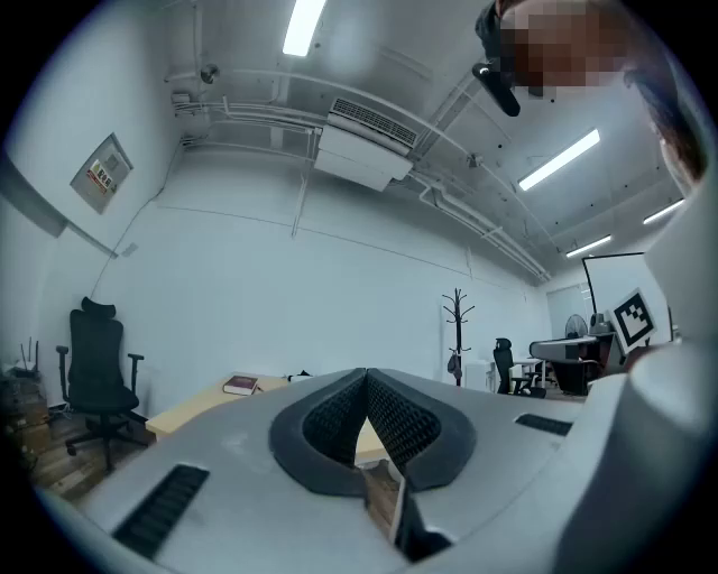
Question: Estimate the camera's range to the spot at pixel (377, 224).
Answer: around 6.4 feet

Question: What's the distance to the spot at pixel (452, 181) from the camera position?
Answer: around 6.3 feet

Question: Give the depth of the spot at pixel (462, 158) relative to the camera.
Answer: around 6.2 feet

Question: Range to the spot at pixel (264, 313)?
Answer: around 4.1 feet

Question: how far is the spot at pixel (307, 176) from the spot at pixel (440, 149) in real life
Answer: around 5.9 feet

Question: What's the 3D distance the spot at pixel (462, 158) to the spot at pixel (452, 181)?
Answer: around 1.6 feet

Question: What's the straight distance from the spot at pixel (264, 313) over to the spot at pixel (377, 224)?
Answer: around 5.0 feet

